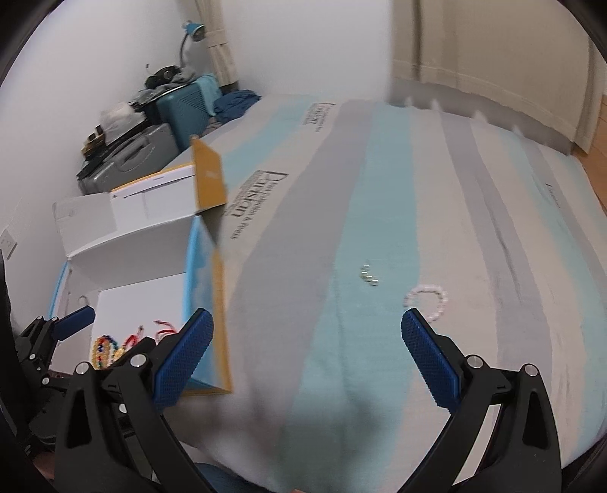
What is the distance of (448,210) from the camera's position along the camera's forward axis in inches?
18.24

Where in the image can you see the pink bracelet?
[427,300]

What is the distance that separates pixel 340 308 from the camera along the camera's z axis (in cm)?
33.1

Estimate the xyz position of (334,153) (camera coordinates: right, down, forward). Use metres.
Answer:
(0.072, -0.284, 0.665)

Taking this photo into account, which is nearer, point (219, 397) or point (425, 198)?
point (219, 397)

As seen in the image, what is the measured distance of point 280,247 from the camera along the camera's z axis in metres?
0.42

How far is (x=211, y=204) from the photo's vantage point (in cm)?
38.7

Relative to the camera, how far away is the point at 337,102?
0.93 m

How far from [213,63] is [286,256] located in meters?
1.15

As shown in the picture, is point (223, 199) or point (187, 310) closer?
point (187, 310)

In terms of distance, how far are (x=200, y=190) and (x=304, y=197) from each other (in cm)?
25.0

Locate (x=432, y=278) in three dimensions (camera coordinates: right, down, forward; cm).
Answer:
(20.4, 5.3, 35.0)

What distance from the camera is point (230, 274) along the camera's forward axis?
38.5cm

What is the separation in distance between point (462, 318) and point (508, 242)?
25.6 centimetres

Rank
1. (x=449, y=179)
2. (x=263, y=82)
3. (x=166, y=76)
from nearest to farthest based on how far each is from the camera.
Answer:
1. (x=449, y=179)
2. (x=166, y=76)
3. (x=263, y=82)

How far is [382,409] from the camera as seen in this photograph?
23.2cm

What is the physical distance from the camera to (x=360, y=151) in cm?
66.4

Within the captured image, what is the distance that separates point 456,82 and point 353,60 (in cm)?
49.1

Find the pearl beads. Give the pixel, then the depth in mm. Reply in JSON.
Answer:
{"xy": [368, 277], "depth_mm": 362}

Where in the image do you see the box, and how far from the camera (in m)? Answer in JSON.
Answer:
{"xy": [152, 231], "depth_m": 0.310}
